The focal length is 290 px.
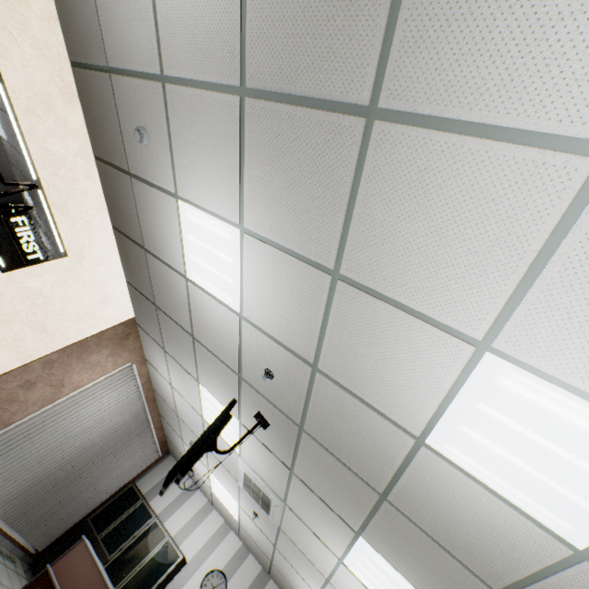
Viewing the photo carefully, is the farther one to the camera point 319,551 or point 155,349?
point 155,349

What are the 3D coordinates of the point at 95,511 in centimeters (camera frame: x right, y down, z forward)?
(-490, 533, 724)

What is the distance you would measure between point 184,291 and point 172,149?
1.70 metres

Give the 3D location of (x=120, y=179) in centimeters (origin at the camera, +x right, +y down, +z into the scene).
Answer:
(-223, -148, 377)

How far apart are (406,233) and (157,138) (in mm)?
2607

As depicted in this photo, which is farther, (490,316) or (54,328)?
(54,328)

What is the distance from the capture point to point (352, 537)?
3.49 m

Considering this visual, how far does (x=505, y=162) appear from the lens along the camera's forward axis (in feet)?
4.22

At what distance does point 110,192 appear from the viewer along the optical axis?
4.12 metres

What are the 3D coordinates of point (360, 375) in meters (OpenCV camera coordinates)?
(0.53, 0.65, 2.36)

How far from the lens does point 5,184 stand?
3402 millimetres

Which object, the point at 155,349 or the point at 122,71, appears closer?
the point at 122,71

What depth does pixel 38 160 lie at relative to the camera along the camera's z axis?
143 inches

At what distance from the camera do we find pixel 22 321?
4.26 m

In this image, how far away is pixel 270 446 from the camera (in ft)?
13.1

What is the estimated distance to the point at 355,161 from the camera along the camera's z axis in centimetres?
171

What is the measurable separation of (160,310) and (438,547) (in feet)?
14.5

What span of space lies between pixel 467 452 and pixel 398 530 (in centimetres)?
149

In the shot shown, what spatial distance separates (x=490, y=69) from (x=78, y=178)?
15.5 feet

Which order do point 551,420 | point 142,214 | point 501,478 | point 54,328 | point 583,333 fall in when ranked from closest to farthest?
point 583,333, point 551,420, point 501,478, point 142,214, point 54,328

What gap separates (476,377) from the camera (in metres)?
1.75

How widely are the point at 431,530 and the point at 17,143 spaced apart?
5.83 meters

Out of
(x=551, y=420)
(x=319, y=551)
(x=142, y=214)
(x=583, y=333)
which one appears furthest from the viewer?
(x=319, y=551)
